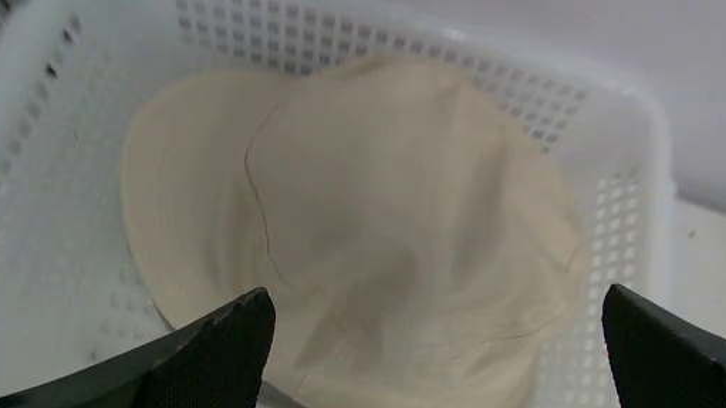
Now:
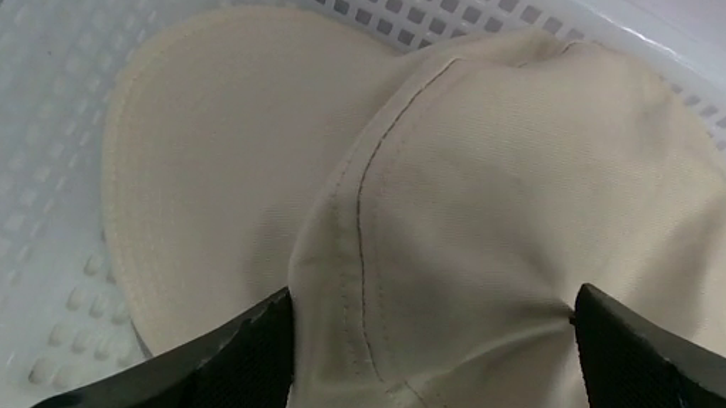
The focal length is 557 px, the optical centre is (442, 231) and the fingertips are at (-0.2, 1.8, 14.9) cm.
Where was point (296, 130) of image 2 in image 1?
[239, 145]
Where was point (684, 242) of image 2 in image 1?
[482, 177]
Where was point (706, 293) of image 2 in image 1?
[506, 207]
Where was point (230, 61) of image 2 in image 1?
[194, 111]
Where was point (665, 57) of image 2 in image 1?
[508, 57]
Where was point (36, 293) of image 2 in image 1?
[88, 298]
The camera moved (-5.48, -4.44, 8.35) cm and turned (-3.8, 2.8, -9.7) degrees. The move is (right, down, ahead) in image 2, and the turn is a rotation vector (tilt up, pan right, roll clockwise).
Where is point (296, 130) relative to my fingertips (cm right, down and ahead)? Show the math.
Match in image 1: (239, 145)
Lens distortion: small
Corrected for the turn = (239, 145) rotated by (3.8, -2.8, 9.7) degrees = (226, 68)
Disparity in x = 226 - 296 = -70 px
Pixels from centre = 226 - 442 = -216 px
Depth = (focal length * move right - pixels from centre * move ahead) / disparity = (557 * (-5.48) - (-216) * 8.35) / (-70) = (-3052.36 - (-1803.6)) / (-70) = -1248.76 / (-70) = 17.8 cm
Right of the camera = (x - centre x) * depth / focal length = (296 - 442) * 17.8 / 557 = -4.7 cm
Down from the camera = (y - centre y) * depth / focal length = (130 - 231) * 17.8 / 557 = -3.2 cm
From the fingertips = (right, down, depth) - fingertips = (-4.7, -3.2, 17.8) - (-0.2, 1.8, 14.9) = (-4.5, -5.0, 2.9) cm
Between the fingers? no
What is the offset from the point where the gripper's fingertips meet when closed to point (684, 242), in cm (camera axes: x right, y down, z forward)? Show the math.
Match in image 1: (482, 177)
Lens distortion: small
Corrected for the turn = (482, 177) rotated by (3.8, -2.8, 9.7) degrees = (467, 145)
Disparity in x = 467 - 684 = -217 px
Pixels from centre = 467 - 442 = 25 px
Depth = (focal length * move right - pixels from centre * move ahead) / disparity = (557 * (-5.48) - 25 * 8.35) / (-217) = (-3052.36 - 208.75) / (-217) = -3261.11 / (-217) = 15.0 cm
Right of the camera = (x - centre x) * depth / focal length = (684 - 442) * 15.0 / 557 = 6.5 cm
Down from the camera = (y - centre y) * depth / focal length = (242 - 231) * 15.0 / 557 = 0.3 cm
From the fingertips = (right, down, depth) - fingertips = (6.5, 0.3, 15.0) - (-0.2, 1.8, 14.9) = (6.7, -1.5, 0.1) cm
Between the fingers? no
